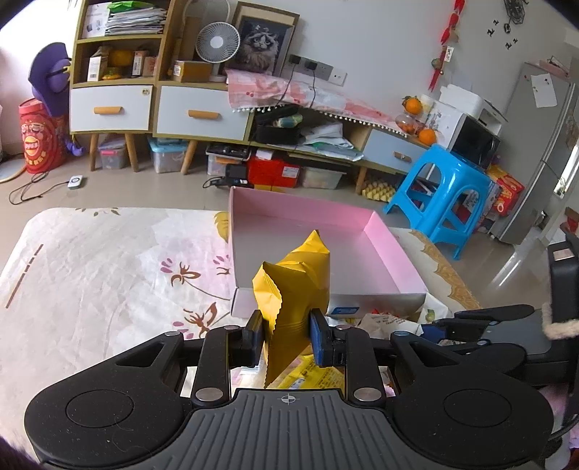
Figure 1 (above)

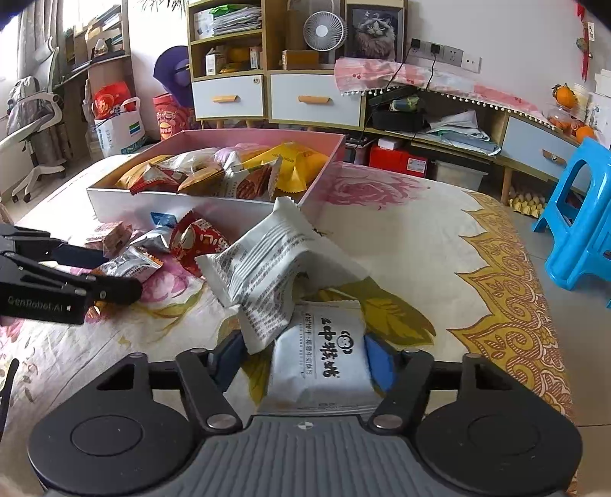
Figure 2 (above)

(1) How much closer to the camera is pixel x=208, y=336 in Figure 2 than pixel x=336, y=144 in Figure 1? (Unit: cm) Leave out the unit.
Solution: 98.1
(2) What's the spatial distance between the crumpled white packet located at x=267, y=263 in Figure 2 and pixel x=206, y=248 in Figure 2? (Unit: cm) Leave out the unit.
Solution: 6.6
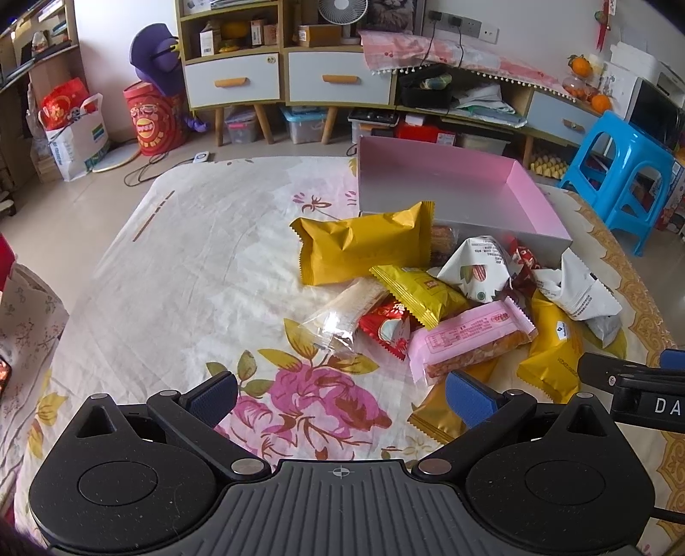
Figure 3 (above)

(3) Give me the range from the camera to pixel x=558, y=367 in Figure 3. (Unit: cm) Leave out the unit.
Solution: 20.0
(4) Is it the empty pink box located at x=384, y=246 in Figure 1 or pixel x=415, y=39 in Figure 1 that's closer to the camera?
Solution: empty pink box located at x=384, y=246 in Figure 1
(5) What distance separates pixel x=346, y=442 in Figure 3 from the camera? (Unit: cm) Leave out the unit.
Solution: 21.0
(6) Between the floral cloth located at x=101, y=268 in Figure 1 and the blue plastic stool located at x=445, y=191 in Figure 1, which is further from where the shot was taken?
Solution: blue plastic stool
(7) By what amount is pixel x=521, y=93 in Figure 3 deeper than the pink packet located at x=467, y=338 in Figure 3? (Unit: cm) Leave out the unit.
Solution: 70.6
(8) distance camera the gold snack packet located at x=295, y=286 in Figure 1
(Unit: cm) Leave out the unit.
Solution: 13.0
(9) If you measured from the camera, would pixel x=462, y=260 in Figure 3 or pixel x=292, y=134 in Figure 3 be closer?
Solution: pixel x=462, y=260 in Figure 3
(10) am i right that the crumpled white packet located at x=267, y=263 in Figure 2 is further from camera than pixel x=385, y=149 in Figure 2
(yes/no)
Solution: No.
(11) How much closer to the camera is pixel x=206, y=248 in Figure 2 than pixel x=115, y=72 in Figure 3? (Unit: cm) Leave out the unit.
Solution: 78.6
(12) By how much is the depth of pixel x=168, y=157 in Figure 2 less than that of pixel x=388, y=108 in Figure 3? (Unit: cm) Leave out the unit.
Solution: 73.1
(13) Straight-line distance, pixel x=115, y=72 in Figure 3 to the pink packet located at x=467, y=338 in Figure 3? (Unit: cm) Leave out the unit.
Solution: 182.8
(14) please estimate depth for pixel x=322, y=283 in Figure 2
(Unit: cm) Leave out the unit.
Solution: 14.8
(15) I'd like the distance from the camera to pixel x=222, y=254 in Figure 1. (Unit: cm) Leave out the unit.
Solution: 34.4
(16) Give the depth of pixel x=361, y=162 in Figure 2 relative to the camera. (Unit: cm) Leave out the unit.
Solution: 107.3
